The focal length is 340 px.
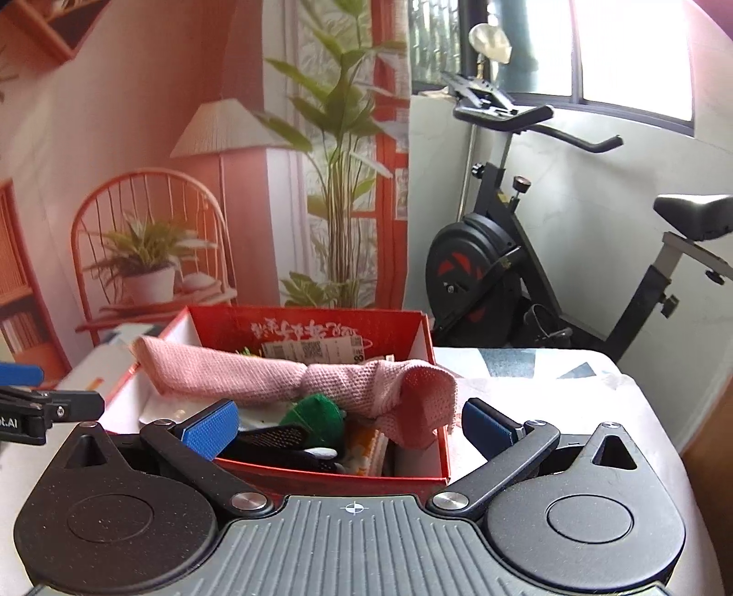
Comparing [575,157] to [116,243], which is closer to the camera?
[116,243]

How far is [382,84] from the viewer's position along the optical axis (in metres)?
0.793

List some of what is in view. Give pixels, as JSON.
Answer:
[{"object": "box", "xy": [330, 472]}]

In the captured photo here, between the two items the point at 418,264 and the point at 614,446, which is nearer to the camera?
the point at 614,446

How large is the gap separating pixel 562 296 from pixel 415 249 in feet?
2.071

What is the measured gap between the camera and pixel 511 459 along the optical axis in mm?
70

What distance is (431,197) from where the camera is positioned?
136.1 cm

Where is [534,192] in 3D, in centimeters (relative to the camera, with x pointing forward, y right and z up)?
(114.9, 64.0, 40.6)

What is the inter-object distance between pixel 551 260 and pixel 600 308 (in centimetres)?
27.9

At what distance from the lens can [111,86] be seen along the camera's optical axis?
50.2 cm

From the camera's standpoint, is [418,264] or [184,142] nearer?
[184,142]

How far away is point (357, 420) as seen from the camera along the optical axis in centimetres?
30.6

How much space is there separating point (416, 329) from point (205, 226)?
617 millimetres

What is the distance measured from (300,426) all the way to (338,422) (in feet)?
0.129

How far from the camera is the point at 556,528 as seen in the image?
43 mm

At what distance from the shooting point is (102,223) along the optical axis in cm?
62.9

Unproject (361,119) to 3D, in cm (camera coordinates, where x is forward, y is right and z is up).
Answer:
(81.5, -0.8, 47.0)

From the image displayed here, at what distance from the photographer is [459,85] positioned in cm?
89.8
